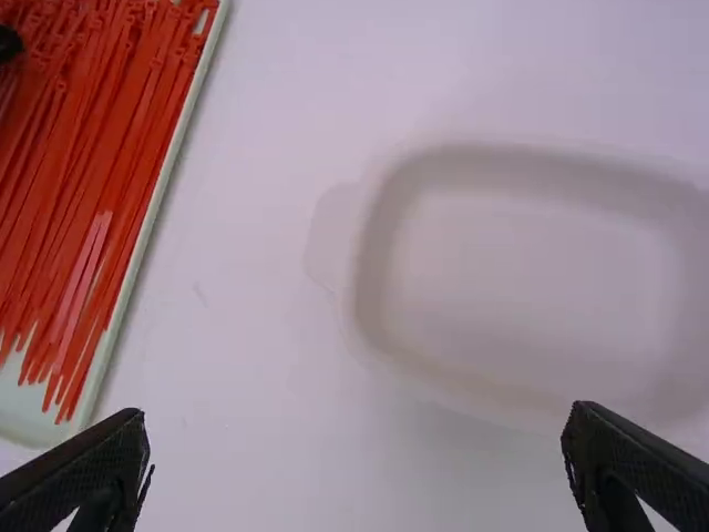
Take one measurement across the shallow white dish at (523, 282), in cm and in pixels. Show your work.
True size ≈ 14.7 cm
Opposite edges: (507, 146), (507, 425)
Apparent size = 425 − 146 = 279 px
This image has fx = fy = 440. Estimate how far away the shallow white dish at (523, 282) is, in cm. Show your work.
Distance from the camera = focal length × true size / apparent size = 440 × 14.7 / 279 = 23.2 cm
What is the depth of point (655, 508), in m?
0.068
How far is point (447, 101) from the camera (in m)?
0.289
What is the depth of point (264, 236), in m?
0.293
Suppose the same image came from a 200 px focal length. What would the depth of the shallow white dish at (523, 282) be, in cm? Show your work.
Distance from the camera = focal length × true size / apparent size = 200 × 14.7 / 279 = 10.5 cm
